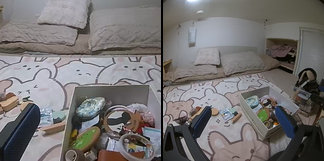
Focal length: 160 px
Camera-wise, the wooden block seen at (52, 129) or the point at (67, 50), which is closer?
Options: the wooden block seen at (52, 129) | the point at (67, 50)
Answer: the wooden block seen at (52, 129)
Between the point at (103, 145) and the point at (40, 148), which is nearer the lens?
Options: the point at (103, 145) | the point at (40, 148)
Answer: the point at (103, 145)
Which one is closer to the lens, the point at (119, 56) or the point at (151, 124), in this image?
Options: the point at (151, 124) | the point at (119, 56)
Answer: the point at (151, 124)
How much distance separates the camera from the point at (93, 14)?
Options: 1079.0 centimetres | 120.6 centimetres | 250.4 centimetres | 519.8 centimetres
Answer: 120.6 centimetres
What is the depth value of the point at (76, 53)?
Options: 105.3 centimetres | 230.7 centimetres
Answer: 105.3 centimetres
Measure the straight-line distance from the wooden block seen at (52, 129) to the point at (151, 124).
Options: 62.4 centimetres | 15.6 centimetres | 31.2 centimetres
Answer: 31.2 centimetres
